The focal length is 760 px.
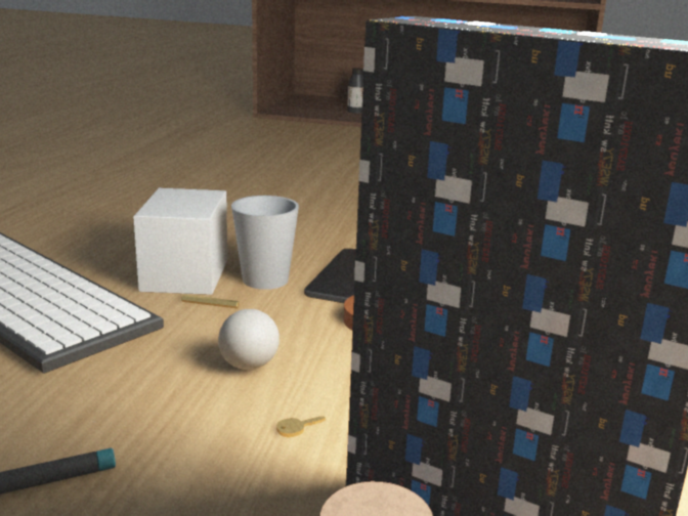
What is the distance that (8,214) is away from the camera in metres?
1.100

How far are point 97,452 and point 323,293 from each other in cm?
35.0

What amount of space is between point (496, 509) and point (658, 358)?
14.5cm

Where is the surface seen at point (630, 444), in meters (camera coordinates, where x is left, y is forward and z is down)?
(-0.152, 0.394, 0.099)

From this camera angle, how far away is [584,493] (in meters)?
0.418

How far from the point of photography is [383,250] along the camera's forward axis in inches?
17.23

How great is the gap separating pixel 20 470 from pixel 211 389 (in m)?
0.178

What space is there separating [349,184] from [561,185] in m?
0.944

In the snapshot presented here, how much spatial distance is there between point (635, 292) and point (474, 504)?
6.87 inches

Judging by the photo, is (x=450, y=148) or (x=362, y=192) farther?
(x=362, y=192)

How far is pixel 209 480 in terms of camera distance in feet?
1.862

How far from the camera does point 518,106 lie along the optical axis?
37.0cm

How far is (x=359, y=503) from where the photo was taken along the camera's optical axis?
0.670 ft

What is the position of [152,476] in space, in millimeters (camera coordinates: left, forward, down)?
(143, 570, 163)

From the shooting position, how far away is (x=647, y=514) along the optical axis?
0.401m

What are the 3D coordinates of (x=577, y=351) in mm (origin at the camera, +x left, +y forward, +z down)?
(-123, 393, 49)

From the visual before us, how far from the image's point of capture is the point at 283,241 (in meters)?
0.868

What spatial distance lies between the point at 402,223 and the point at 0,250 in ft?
2.207

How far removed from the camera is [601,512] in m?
0.415
